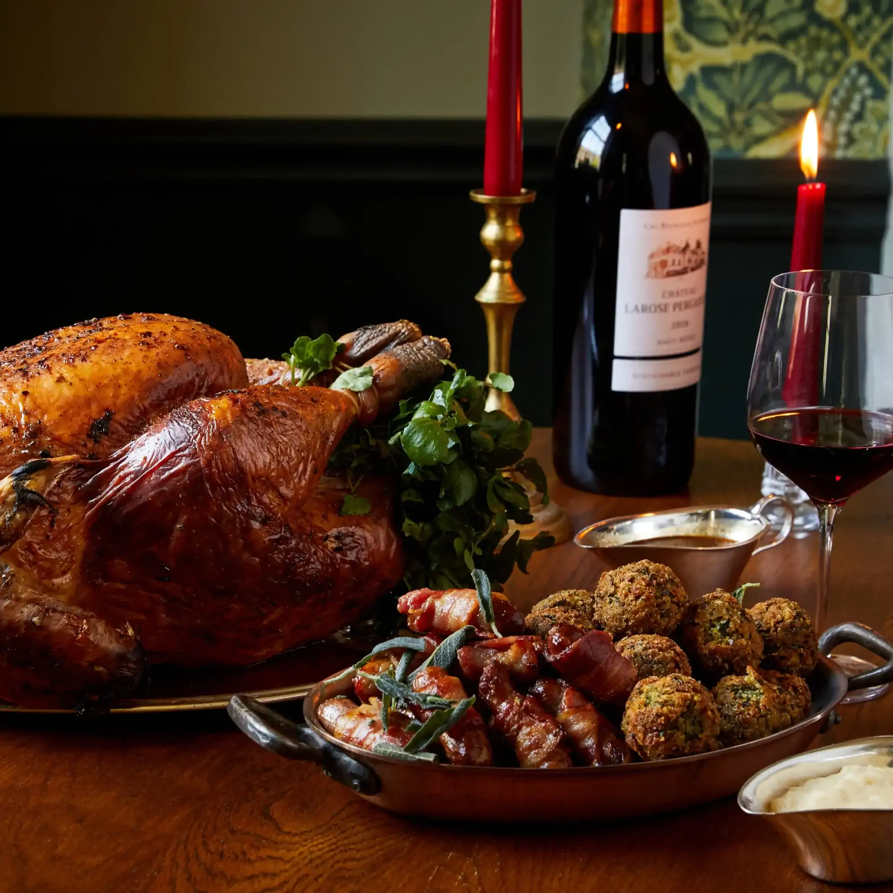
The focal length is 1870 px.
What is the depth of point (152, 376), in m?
1.072
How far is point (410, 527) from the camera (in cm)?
113.1
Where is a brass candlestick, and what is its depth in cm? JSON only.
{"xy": [501, 334], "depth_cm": 133.5}
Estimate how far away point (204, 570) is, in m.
1.027
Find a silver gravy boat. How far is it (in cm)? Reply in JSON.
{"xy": [689, 556], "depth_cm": 113.0}
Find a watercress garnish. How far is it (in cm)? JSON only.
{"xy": [450, 481], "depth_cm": 114.8}
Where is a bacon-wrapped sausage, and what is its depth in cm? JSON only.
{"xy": [456, 611], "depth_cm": 96.6}
